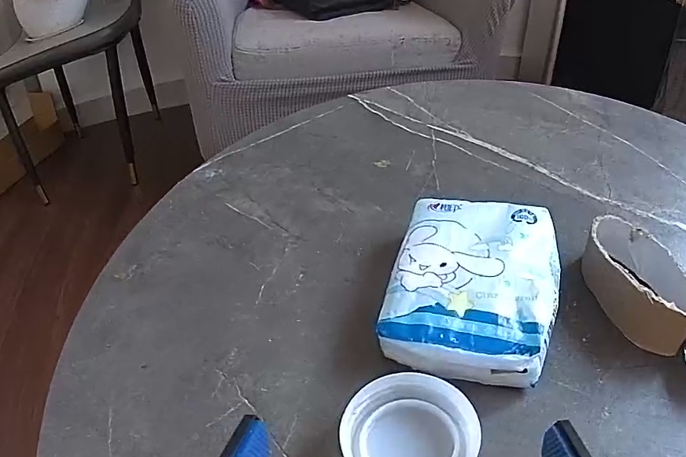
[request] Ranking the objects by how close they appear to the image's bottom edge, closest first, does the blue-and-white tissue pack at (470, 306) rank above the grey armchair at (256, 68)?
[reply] Yes
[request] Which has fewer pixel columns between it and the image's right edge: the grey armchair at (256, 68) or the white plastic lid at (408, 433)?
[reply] The white plastic lid
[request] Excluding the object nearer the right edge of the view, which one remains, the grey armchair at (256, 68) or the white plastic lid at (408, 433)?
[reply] The grey armchair
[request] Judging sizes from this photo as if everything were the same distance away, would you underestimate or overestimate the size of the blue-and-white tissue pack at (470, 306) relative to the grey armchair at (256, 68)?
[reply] Overestimate
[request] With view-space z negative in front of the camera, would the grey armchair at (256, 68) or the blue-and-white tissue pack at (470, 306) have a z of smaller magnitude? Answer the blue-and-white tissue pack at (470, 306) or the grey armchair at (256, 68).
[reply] The blue-and-white tissue pack
